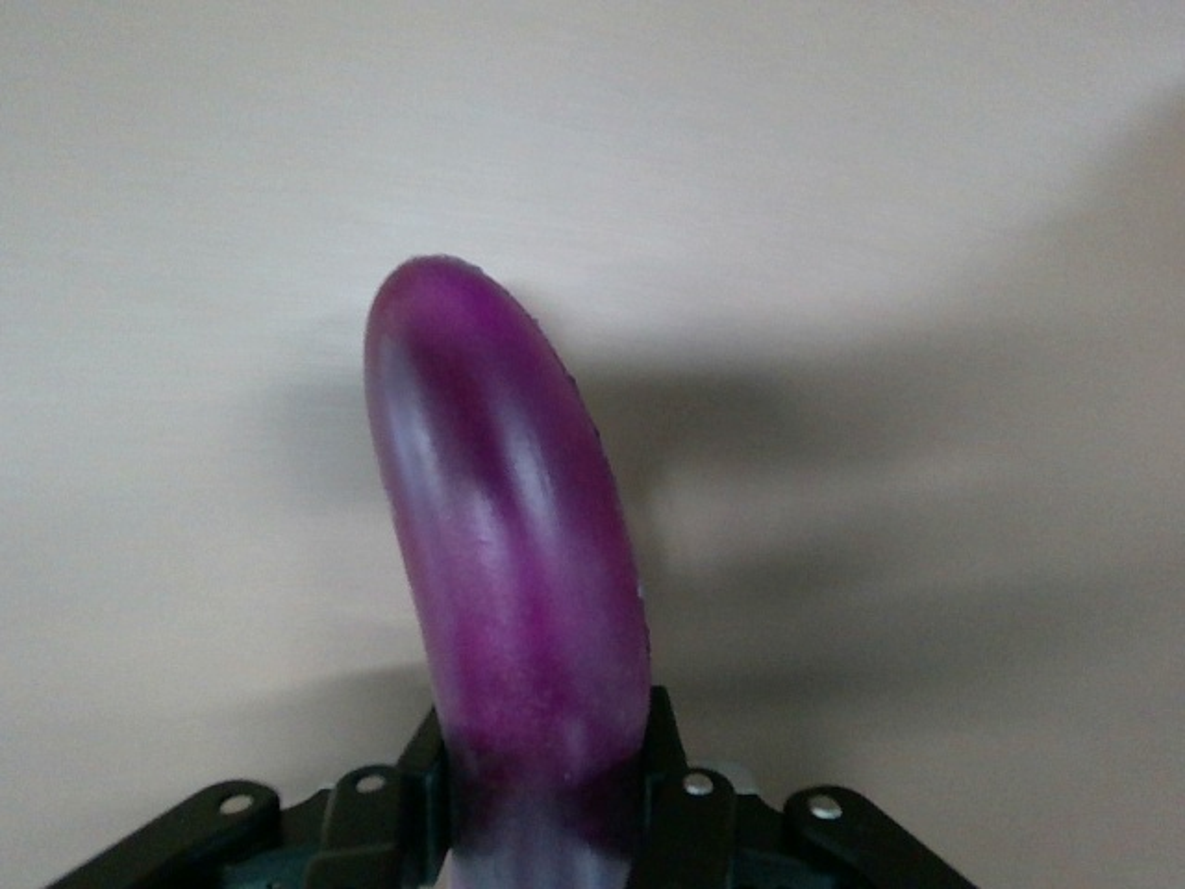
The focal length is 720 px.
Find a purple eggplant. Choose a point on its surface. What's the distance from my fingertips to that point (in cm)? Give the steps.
Where the fingertips would meet: at (553, 723), depth ≈ 16.4 cm
Purple eggplant: at (487, 445), depth ≈ 11.5 cm
Forward = object depth - fingertip depth = 11.5 - 16.4 = -4.9 cm
Right of the fingertips ≈ -0.7 cm
Down from the fingertips ≈ -6.3 cm
Straight-line distance = sqrt(forward^2 + right^2 + down^2) = sqrt((-4.9)^2 + (-0.7)^2 + (-6.3)^2) = 8.0 cm
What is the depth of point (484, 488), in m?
0.115
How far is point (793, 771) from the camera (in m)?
0.172
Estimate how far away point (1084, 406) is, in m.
0.158
